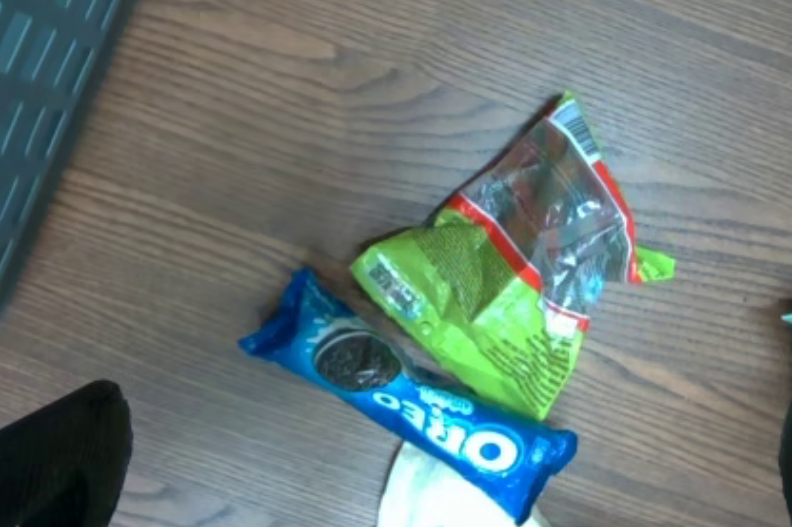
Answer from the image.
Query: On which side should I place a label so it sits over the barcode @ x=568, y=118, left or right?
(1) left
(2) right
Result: (2) right
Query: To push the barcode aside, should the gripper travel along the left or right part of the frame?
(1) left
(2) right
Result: (2) right
